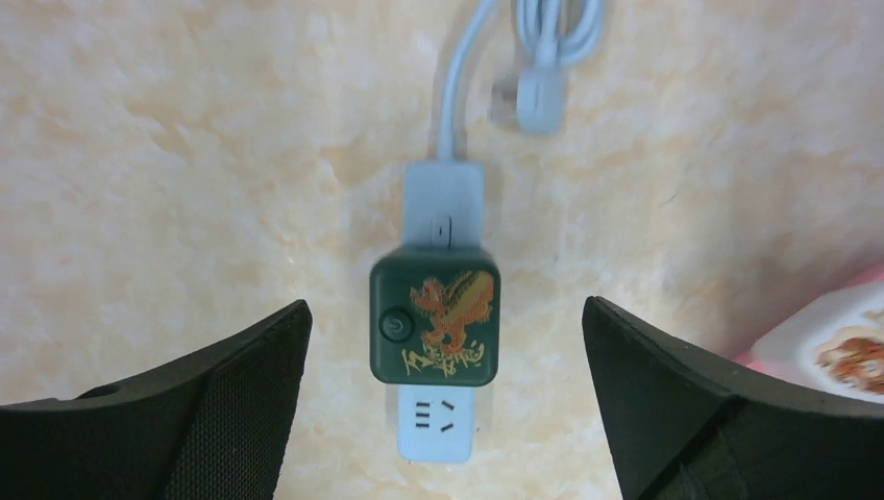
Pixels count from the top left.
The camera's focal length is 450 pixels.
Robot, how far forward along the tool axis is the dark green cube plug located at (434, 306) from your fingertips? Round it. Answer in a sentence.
The fingertips would draw level with the dark green cube plug located at (434, 306) after a forward move of 0.02 meters.

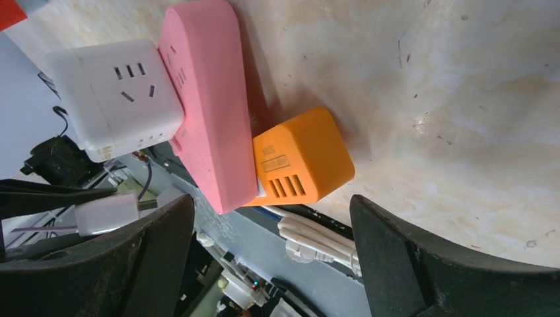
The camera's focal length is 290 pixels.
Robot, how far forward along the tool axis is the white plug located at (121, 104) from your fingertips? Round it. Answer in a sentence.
The fingertips would draw level with the white plug located at (121, 104) after a forward move of 0.05 meters.

